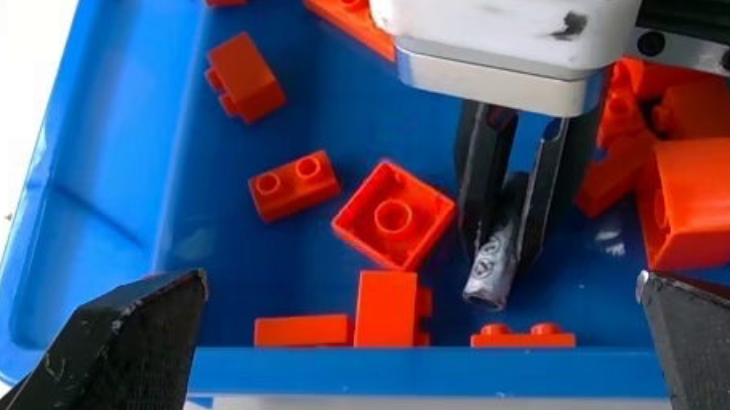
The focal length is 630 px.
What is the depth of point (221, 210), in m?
0.23
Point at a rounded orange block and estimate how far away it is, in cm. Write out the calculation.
Pixel: (709, 192)
Edges: (709, 140), (716, 265)
Size in pixels = √((716 - 709)² + (265 - 140)²) = 125 px
Physical size ≈ 3.7 cm
Distance from the camera = focal length · physical size / size in pixels = 630 · 3.7 / 125 = 18.6 cm
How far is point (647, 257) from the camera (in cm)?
19.1
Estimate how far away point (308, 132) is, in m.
0.23
